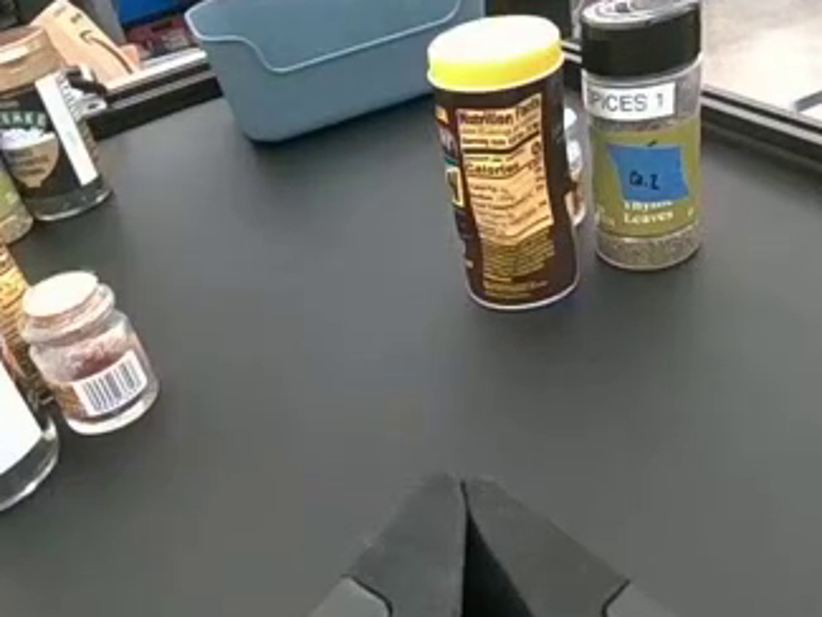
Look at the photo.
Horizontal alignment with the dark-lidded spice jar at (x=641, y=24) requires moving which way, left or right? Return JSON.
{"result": "right"}
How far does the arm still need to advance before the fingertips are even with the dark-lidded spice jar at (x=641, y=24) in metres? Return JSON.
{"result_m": 0.214}
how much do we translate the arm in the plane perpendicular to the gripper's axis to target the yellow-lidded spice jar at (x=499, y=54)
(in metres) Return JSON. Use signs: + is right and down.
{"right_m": 0.028, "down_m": -0.056}
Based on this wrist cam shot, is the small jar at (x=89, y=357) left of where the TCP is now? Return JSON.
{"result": true}
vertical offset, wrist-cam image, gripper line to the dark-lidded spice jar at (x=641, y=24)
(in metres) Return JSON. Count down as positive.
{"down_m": -0.067}
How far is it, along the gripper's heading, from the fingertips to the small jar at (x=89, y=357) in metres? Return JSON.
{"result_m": 0.204}
